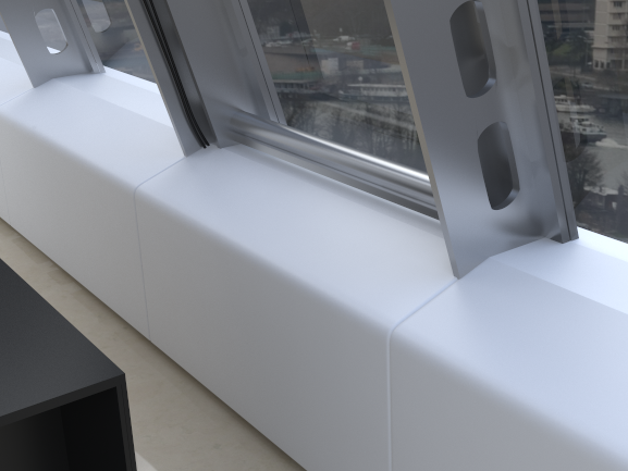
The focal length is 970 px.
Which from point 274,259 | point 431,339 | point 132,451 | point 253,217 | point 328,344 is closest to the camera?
point 132,451

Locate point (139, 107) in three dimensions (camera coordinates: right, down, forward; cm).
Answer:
(-71, -53, 391)

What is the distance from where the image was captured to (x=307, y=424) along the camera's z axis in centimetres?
262

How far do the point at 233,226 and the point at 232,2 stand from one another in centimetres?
78

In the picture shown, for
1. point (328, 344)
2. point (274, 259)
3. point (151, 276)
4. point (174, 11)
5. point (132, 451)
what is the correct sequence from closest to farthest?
point (132, 451) → point (328, 344) → point (274, 259) → point (174, 11) → point (151, 276)

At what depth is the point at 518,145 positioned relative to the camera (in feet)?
7.44

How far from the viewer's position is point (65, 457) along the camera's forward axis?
6.46 ft

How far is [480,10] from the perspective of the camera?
6.87 ft

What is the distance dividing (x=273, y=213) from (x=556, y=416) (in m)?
1.19

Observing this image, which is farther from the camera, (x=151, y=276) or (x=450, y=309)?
(x=151, y=276)

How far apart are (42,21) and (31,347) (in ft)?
11.7

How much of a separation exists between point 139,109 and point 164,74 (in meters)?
0.73

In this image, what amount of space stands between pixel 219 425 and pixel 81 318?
1.01 metres

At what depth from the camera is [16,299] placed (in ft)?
6.24

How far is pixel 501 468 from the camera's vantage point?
1986 millimetres

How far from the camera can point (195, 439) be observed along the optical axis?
2954 mm

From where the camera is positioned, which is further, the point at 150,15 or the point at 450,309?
the point at 150,15

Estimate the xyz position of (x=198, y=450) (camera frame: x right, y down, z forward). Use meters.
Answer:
(-0.35, 0.64, 2.90)

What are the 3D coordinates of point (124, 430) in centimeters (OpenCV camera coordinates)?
(-32, 33, 164)

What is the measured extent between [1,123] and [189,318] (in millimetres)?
1789

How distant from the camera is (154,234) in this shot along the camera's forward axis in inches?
125

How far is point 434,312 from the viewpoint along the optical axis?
220 cm

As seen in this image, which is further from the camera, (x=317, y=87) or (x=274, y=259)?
(x=317, y=87)
